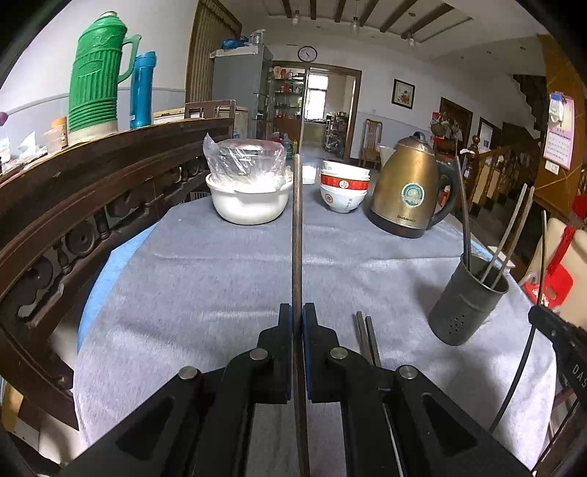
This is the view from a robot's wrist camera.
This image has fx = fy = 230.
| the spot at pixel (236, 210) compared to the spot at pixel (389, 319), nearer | the spot at pixel (389, 319) |
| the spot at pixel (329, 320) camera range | 26.2 centimeters |
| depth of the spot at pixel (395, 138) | 391.3 centimeters |
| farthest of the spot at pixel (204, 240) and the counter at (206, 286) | the spot at pixel (204, 240) |
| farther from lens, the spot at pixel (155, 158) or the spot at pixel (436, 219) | the spot at pixel (436, 219) |
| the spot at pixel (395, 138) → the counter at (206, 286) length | 489.8 centimeters |
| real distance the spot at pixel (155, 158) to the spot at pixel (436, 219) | 68.6 centimeters |
